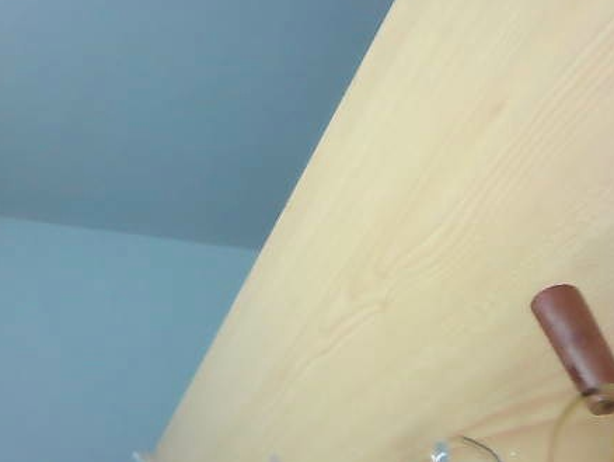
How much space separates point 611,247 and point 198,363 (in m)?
2.332

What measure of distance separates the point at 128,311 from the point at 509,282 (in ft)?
7.628

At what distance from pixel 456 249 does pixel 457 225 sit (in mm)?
14

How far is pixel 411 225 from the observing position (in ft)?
1.453

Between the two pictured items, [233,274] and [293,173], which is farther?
[233,274]

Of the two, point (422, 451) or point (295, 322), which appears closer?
point (422, 451)

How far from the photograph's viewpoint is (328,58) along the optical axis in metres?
1.979

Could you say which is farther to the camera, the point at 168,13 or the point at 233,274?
the point at 233,274

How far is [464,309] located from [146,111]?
1876 millimetres

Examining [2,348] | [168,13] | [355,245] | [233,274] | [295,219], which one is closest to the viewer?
[355,245]

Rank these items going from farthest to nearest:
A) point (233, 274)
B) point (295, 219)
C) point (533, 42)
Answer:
1. point (233, 274)
2. point (295, 219)
3. point (533, 42)

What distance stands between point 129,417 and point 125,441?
86mm

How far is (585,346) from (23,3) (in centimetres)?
184.0

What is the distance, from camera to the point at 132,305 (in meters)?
2.518

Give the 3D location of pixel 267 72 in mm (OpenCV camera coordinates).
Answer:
(-126, -498, 2000)

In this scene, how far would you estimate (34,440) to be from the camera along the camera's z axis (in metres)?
2.111

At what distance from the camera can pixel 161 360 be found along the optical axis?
2434 millimetres

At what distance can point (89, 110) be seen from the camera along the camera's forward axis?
2.054m

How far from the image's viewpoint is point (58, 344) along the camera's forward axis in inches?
91.32

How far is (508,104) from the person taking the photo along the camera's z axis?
358mm

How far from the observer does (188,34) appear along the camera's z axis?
184.5 centimetres

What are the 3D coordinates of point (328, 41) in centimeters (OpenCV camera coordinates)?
(6.4, -56.8, 192.5)

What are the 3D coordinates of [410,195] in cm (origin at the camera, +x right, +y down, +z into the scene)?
(7.2, -2.5, 45.1)
